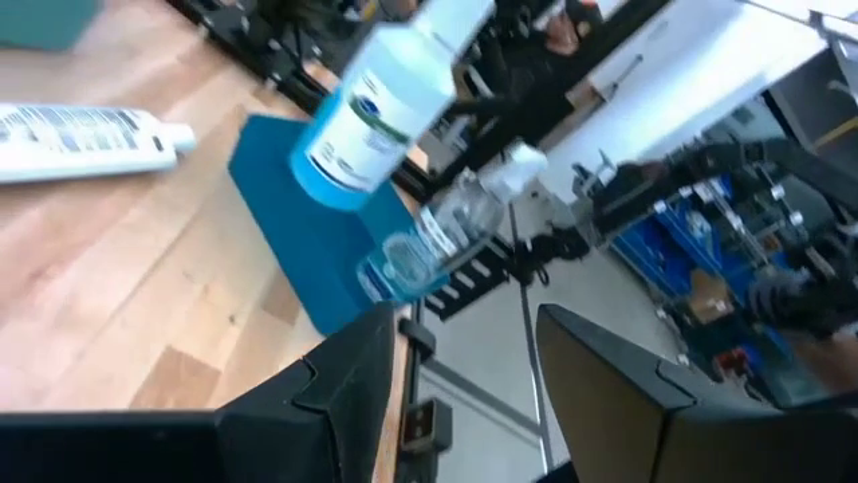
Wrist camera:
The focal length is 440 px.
Query: In a per-half count of items, which half's total, right or left, does the small teal tray at <282, 205> add to?
Result: left
Query: Moving the small teal tray at <282, 205> away from the photo's centre by pulling: which side is the puller on, right or left?
Result: left
